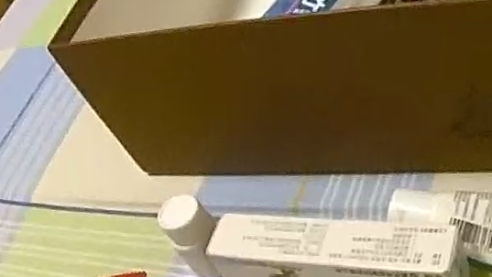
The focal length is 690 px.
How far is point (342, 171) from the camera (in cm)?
39.4
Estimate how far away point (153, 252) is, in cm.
40.7
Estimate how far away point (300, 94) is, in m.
0.343
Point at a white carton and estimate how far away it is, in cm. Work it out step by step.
Position in the image: (342, 265)
Edges: (202, 251), (468, 272)
Apparent span = sqrt((468 - 202)^2 + (272 - 251)^2) = 267 px
Real span: about 13.4 cm
Distance = focal length * real span / apparent span = 690 * 13.4 / 267 = 34.6 cm
